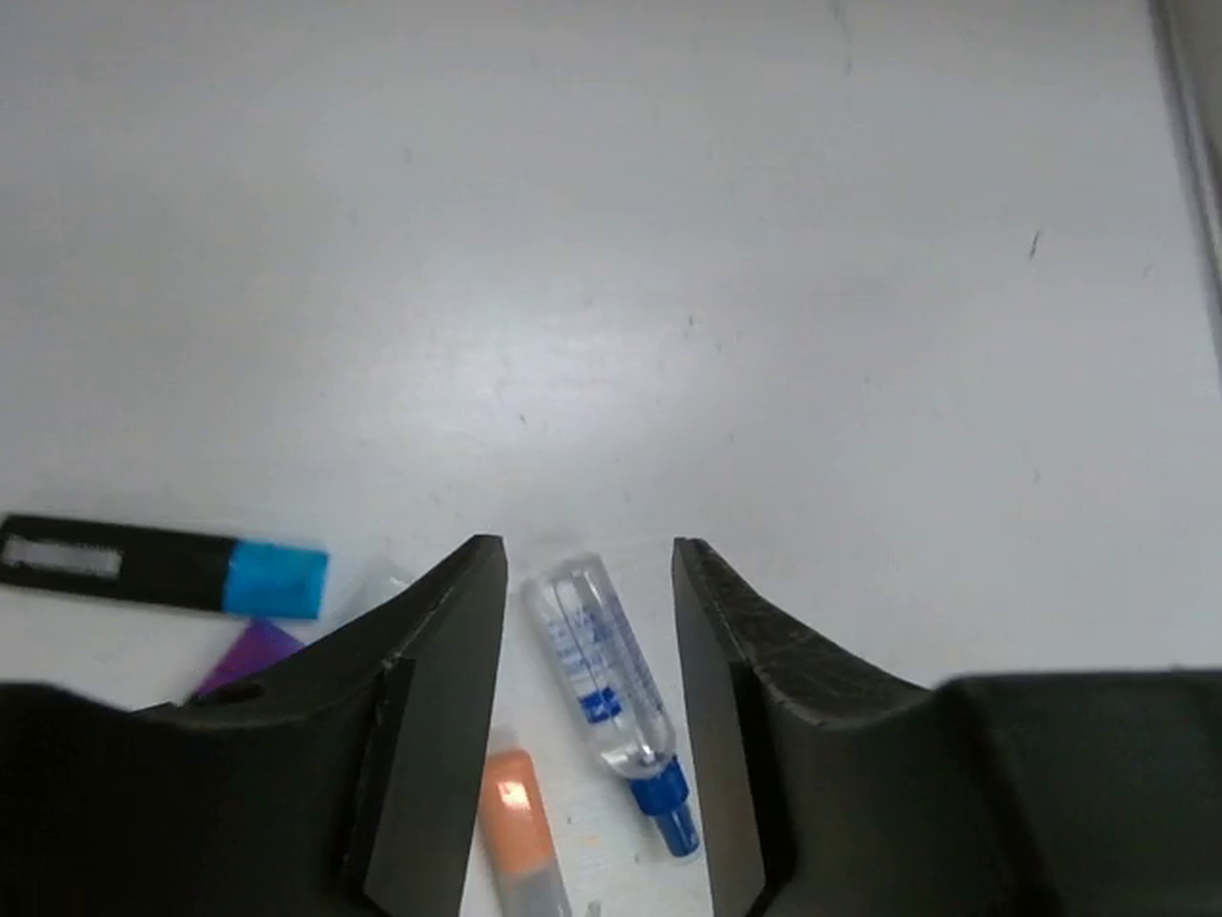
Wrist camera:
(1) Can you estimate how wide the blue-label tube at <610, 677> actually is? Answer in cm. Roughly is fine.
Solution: Approx. 4 centimeters
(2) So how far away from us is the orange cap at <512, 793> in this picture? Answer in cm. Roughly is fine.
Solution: Approx. 29 centimeters
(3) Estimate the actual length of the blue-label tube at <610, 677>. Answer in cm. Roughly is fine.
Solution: Approx. 13 centimeters
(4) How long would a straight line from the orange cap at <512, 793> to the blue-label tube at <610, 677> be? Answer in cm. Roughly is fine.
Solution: Approx. 6 centimeters
